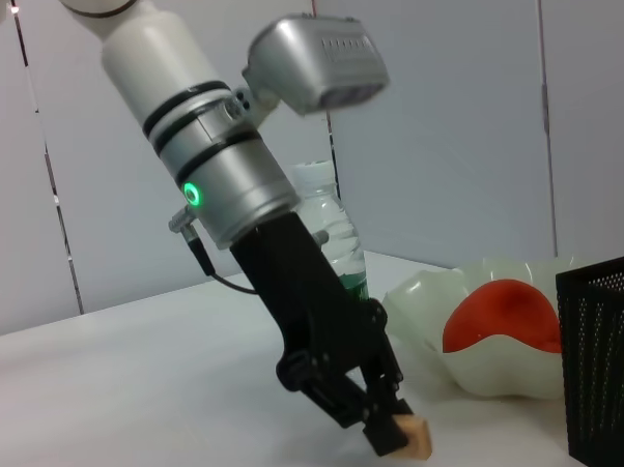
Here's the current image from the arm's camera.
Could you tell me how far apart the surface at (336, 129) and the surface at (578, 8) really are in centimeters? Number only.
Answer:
43.7
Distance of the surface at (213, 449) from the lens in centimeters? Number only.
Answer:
43.1
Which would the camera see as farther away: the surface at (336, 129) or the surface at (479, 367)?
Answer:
surface at (336, 129)
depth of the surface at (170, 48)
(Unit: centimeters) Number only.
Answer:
35.1
